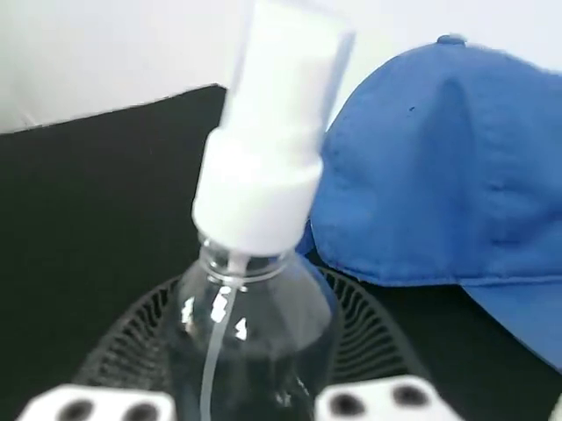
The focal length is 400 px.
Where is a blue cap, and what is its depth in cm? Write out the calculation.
Position in the image: (439, 175)
Edges: (432, 285), (514, 58)
Size in pixels = √((514 − 432)² + (285 − 58)²) = 241 px
Real size ≈ 12.6 cm
Distance from the camera = focal length × real size ÷ size in pixels = 400 × 12.6 ÷ 241 = 20.9 cm
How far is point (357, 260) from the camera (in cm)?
22.3
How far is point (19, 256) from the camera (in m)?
0.23
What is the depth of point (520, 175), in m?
0.19
